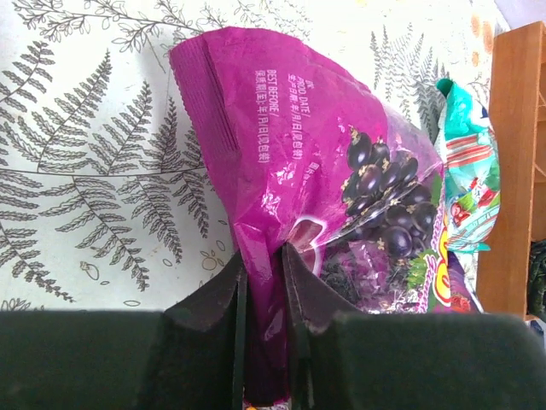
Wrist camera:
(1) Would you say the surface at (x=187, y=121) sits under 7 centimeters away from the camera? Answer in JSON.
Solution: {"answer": false}
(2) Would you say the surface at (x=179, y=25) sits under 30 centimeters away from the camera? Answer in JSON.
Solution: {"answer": true}
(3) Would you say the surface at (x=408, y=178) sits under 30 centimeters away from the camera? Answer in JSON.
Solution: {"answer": true}
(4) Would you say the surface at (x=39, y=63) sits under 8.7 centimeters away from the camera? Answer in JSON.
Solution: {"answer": false}
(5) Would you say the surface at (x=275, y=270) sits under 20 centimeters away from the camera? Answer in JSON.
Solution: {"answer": true}
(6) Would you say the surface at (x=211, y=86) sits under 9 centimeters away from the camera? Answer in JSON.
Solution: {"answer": false}
